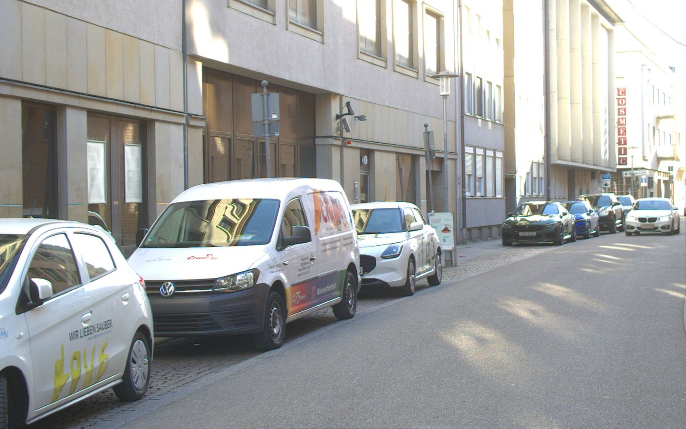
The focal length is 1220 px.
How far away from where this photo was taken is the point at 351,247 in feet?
49.6

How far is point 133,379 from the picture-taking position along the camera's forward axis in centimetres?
944

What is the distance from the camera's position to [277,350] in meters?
12.5

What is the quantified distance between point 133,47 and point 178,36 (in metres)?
1.73

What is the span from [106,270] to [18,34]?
5.72 meters

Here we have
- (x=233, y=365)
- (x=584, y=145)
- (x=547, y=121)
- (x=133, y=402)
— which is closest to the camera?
(x=133, y=402)

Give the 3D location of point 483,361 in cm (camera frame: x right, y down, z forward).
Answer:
(131, 137, 1120)

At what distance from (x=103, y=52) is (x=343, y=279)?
4753mm

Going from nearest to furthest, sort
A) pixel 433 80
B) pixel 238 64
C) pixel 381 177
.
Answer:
1. pixel 238 64
2. pixel 381 177
3. pixel 433 80

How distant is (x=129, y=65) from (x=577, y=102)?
43338 mm

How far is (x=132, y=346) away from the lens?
927cm

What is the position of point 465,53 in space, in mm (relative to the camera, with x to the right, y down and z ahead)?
(3884, -4859, 38286)

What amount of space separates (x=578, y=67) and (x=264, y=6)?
125 feet

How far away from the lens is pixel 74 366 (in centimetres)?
821

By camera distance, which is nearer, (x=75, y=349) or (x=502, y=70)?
(x=75, y=349)

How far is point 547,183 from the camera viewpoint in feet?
172

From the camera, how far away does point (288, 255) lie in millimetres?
12889

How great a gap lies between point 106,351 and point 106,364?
0.09 meters

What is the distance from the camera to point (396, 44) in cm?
3168

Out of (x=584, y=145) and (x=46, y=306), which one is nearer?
(x=46, y=306)

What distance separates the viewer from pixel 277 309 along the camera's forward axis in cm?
1234

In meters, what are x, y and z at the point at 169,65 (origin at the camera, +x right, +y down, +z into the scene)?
(-2.64, -2.22, 18.87)
